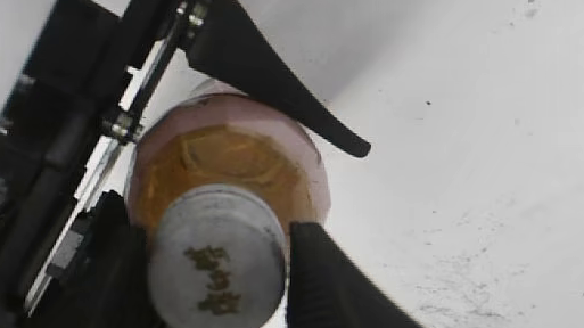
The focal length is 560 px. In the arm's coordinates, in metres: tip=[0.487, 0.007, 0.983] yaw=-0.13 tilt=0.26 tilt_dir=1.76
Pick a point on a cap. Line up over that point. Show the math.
Cap: at (215, 263)
Where the gripper would land: (220, 268)
Error right in the image ≈ -0.001 m
Error up in the image ≈ 0.005 m
Image right, in the arm's axes = (cos(yaw), sin(yaw)) = (cos(-0.13), sin(-0.13)) = (0.992, -0.130)
Image up, in the arm's axes = (-sin(yaw), cos(yaw)) = (0.130, 0.992)
Move = error right × image right + error up × image up = -0.001 × (0.992, -0.130) + 0.005 × (0.130, 0.992) = (0.000, 0.005) m
Goal = tip + move = (0.487, 0.007) + (0.000, 0.005) = (0.487, 0.012) m
Length of the move = √(0.000² + 0.005²) = 0.005 m
Already lined up (within 0.02 m)? 0.005 < 0.02, so yes
